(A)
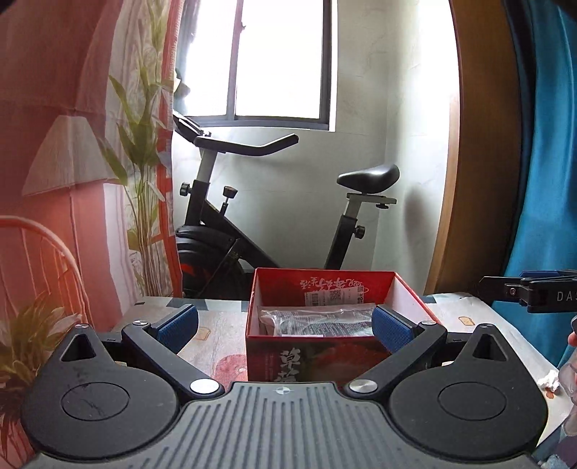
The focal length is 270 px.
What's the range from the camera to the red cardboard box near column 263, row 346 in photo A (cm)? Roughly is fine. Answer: 34
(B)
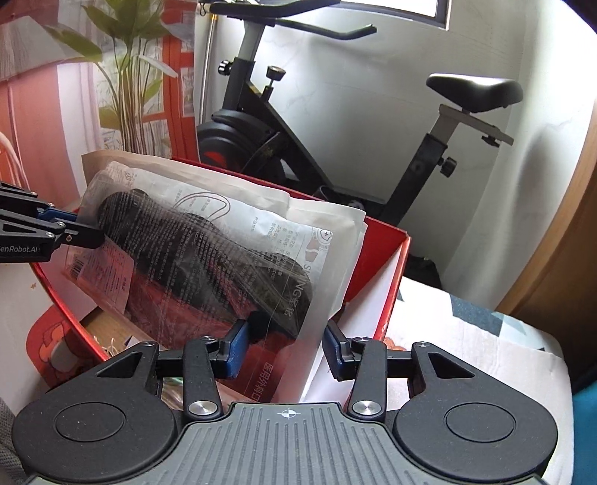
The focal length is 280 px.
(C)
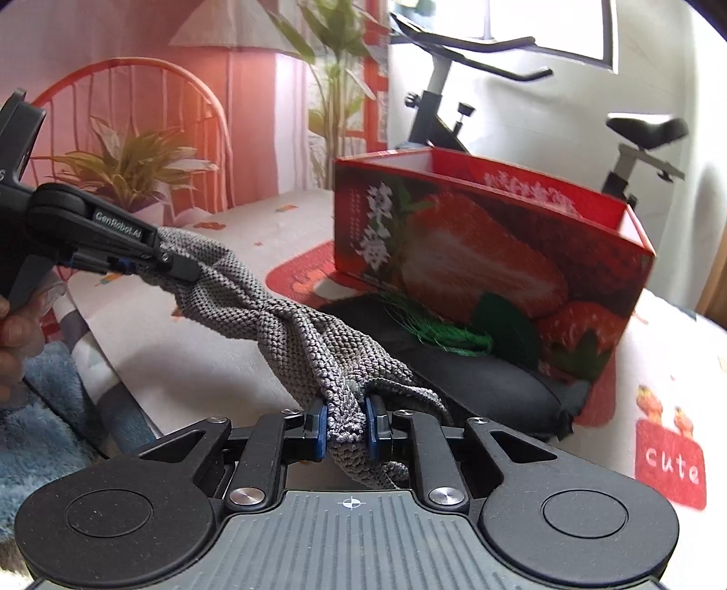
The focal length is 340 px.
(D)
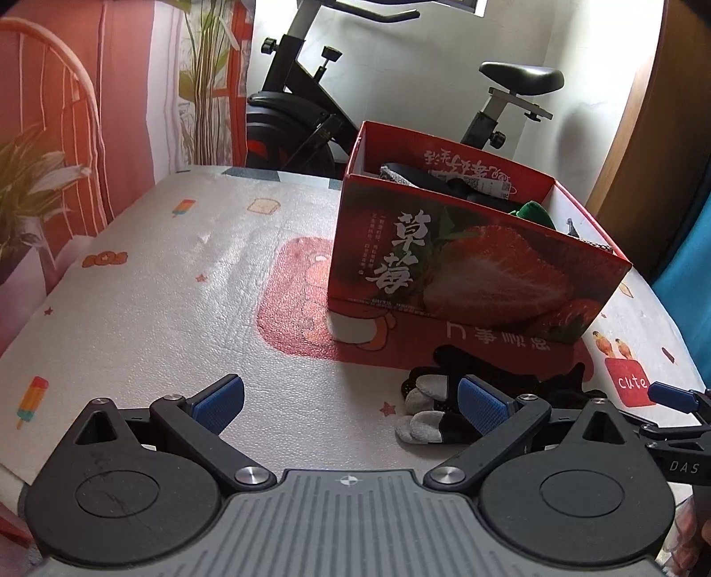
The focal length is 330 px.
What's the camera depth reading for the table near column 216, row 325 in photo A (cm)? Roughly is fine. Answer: 56
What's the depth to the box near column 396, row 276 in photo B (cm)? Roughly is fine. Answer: 20
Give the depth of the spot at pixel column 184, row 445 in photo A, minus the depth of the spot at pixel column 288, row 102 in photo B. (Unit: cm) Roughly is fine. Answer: -92
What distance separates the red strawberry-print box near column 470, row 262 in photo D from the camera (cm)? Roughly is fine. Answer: 28
